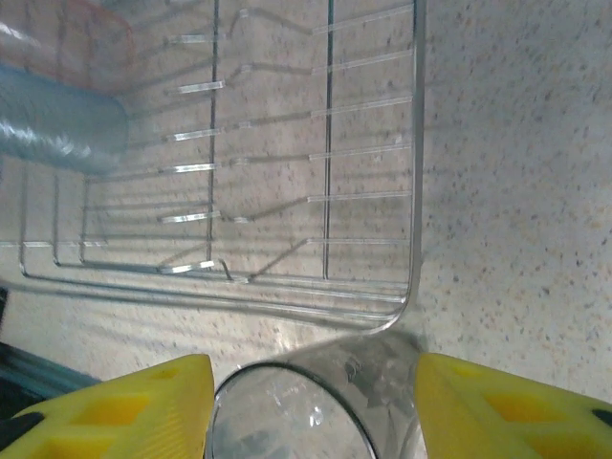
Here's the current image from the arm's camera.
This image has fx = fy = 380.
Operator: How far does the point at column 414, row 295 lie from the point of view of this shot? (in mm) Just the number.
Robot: 256
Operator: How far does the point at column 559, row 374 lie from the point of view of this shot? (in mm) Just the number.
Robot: 214
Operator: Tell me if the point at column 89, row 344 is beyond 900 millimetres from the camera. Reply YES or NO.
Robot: NO
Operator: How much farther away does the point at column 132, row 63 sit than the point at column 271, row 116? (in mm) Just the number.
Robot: 96
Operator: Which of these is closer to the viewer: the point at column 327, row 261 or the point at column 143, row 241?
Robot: point at column 327, row 261
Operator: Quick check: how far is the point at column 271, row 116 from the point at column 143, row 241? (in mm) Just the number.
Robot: 195
